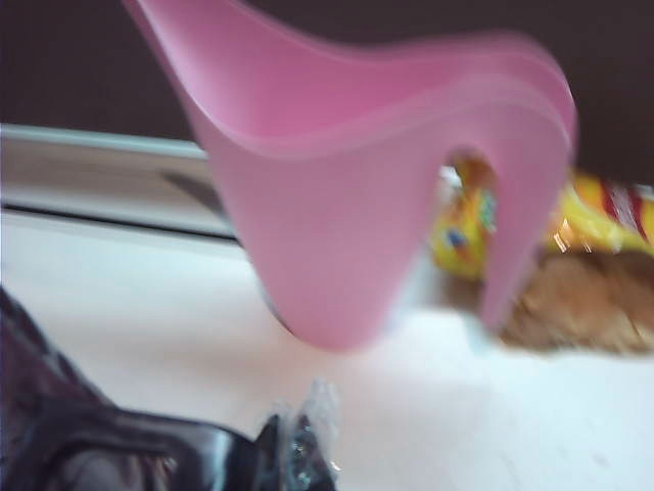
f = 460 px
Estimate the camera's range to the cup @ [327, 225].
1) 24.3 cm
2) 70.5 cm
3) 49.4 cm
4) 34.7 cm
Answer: 1) 24.3 cm
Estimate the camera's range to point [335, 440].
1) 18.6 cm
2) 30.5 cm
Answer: 2) 30.5 cm
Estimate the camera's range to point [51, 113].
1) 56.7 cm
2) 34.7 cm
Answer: 1) 56.7 cm
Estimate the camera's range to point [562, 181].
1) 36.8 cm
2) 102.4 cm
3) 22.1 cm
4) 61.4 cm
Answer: 3) 22.1 cm
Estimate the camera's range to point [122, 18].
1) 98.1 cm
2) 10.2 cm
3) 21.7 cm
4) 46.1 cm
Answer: 4) 46.1 cm
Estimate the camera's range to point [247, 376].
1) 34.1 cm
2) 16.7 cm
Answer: 1) 34.1 cm
